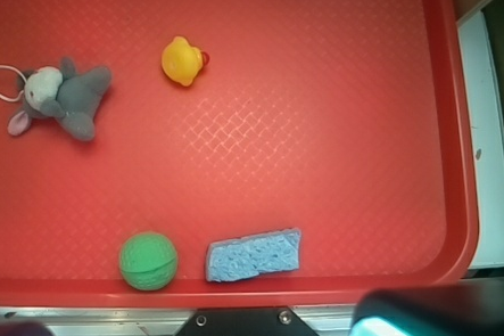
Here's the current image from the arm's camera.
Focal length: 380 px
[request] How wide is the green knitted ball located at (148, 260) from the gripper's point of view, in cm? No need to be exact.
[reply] Something like 4 centimetres.
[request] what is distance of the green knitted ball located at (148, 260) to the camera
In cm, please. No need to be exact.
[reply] The depth is 25 centimetres.
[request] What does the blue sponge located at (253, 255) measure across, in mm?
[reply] Looks like 27 millimetres.
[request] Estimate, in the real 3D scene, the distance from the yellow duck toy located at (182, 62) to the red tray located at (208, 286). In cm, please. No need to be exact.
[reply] Best guess: 16 centimetres.
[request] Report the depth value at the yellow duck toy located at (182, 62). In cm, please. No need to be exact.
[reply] Estimated at 27 centimetres.
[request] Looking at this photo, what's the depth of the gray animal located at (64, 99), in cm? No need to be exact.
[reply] I'd estimate 26 centimetres.
